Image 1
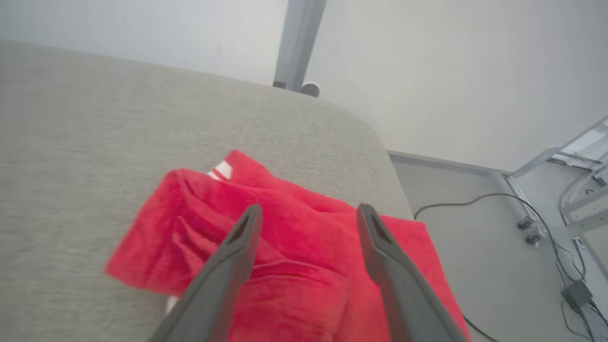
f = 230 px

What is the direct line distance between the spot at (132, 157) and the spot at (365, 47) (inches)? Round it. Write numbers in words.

Twenty-one inches

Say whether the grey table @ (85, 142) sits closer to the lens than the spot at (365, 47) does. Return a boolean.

True

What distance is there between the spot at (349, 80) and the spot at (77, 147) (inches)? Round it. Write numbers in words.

Twenty-two inches

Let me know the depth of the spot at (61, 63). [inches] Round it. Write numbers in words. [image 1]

Ten inches

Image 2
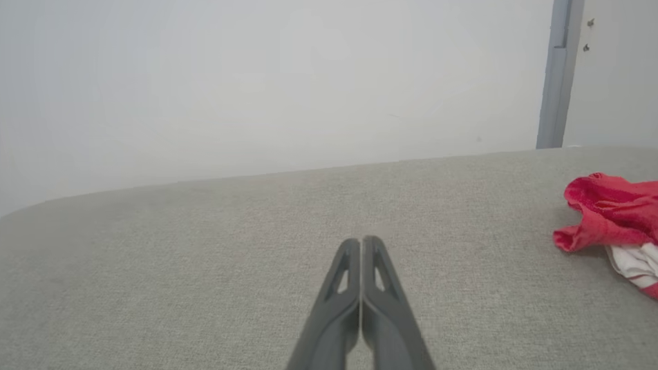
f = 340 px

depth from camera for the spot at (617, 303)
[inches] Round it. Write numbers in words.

Eight inches

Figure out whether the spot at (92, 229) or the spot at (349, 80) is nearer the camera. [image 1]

The spot at (92, 229)

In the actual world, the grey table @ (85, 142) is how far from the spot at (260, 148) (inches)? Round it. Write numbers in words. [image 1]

Six inches

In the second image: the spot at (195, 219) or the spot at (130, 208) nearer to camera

The spot at (195, 219)

